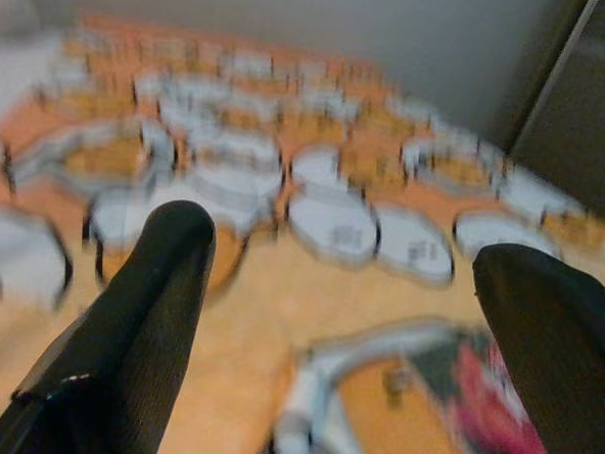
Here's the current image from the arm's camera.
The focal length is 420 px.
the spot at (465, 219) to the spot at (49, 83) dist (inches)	26.0
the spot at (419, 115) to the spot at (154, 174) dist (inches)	23.9
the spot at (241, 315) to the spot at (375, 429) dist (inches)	5.1
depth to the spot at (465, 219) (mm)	541
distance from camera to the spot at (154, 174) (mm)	486
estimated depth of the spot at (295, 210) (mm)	485
